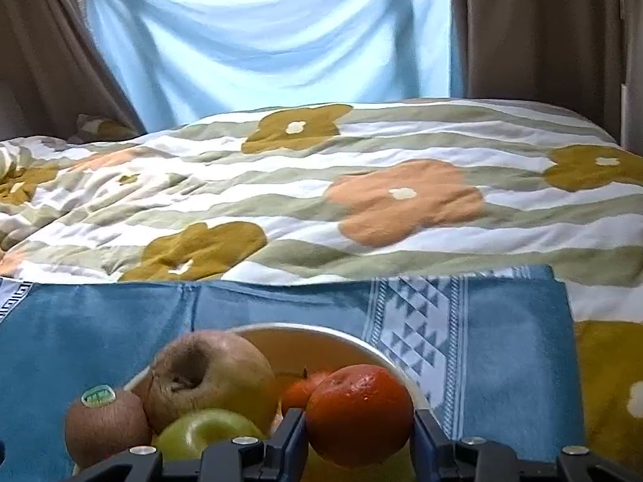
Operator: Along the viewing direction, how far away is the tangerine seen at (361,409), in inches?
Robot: 5.0 inches.
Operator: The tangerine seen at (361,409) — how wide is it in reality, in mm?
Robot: 30 millimeters.
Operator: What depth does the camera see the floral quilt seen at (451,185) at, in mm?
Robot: 834 millimeters.
